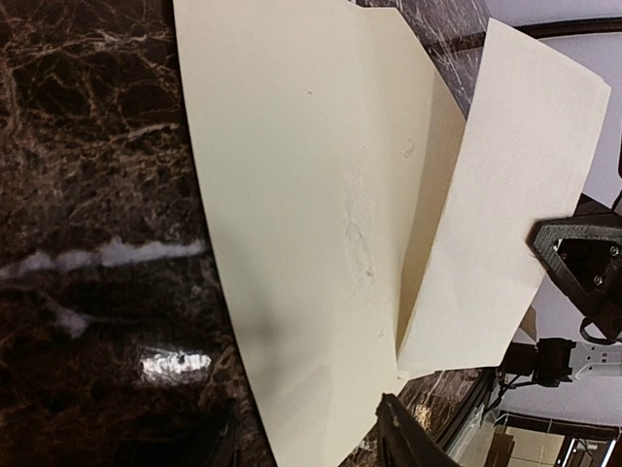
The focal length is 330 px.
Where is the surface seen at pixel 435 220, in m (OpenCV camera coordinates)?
(0.089, -0.010, 0.210)

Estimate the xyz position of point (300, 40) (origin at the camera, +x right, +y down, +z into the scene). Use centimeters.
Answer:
(-0.1, -7.3, 11.2)

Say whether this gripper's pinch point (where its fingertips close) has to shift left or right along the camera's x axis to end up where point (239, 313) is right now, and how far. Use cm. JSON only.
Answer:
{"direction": "left", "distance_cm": 2.1}

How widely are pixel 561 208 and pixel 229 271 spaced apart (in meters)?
0.17

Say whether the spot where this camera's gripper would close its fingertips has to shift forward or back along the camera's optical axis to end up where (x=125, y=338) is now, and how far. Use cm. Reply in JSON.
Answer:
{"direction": "back", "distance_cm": 2.2}

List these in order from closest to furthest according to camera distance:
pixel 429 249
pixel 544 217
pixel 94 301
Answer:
pixel 94 301
pixel 544 217
pixel 429 249

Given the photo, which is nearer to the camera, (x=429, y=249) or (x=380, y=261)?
(x=380, y=261)

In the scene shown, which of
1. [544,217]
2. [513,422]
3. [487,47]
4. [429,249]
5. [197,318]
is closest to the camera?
[197,318]

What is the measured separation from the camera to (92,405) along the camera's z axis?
6.3 centimetres

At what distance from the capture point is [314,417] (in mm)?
123

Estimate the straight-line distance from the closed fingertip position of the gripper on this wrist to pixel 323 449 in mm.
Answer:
56

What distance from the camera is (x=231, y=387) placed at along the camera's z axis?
9.4cm

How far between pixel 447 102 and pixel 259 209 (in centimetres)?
21.2

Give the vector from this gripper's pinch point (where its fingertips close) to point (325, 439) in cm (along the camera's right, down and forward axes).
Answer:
(0.8, 3.7, 3.7)

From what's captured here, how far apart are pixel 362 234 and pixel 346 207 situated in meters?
0.02

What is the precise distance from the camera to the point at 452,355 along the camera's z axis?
0.19m

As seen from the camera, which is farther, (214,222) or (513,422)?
(513,422)

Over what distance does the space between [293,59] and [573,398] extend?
3.082 ft

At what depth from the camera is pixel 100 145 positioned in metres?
0.07

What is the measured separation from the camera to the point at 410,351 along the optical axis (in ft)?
0.60

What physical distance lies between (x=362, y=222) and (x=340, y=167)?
27mm

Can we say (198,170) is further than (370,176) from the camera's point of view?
No

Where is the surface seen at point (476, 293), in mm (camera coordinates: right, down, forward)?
(99, 33, 171)

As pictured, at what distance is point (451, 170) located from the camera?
235 millimetres

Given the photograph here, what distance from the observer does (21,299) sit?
2.05 inches

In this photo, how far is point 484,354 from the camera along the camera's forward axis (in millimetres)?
188

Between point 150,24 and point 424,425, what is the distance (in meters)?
0.13
